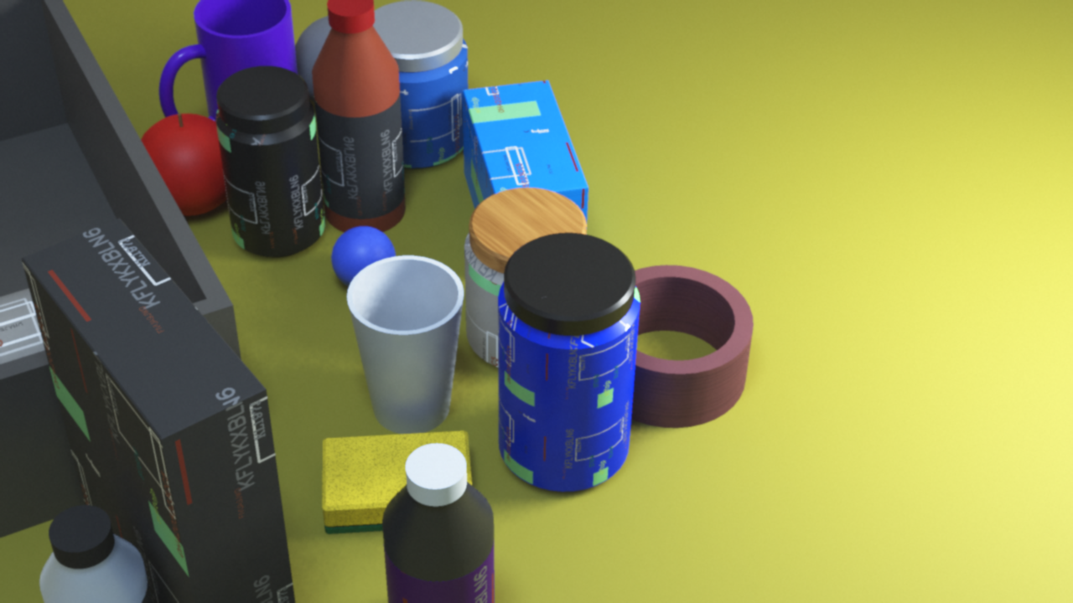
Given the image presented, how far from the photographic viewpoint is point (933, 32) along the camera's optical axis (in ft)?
4.499

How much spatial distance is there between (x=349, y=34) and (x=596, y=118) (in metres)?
0.260

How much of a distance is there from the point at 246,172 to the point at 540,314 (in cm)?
28.5

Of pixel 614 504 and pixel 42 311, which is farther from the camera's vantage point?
pixel 614 504

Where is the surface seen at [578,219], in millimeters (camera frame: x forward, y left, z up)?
(1041, -26, 51)

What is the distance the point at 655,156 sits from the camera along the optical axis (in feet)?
4.088

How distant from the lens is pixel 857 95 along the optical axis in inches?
51.39

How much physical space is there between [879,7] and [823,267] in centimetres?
33.7

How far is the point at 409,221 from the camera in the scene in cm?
118.8

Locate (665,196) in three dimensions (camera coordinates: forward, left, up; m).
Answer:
(1.212, -0.093, 0.076)

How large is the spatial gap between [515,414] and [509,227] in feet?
0.415

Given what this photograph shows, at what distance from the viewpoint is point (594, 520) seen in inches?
39.01

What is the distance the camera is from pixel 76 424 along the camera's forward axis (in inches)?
35.51

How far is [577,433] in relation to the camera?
96.5cm

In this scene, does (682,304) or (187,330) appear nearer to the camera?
(187,330)

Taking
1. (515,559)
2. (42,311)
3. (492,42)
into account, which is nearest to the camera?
(42,311)

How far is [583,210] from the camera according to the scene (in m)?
1.112
